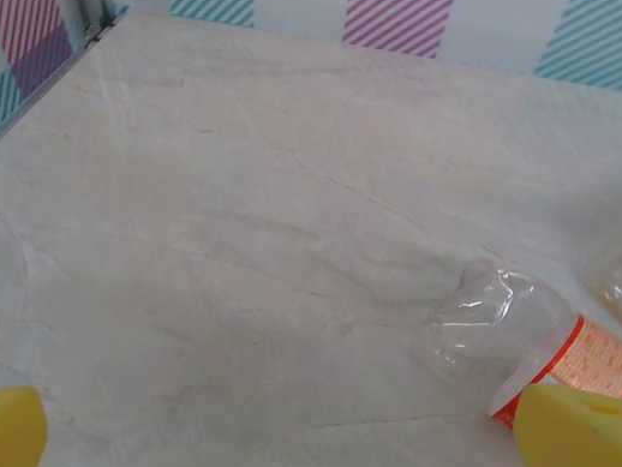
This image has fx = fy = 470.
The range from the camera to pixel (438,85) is 393 mm.
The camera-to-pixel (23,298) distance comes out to 233 mm.
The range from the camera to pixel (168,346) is 225 mm.
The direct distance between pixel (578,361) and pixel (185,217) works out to 207 mm.
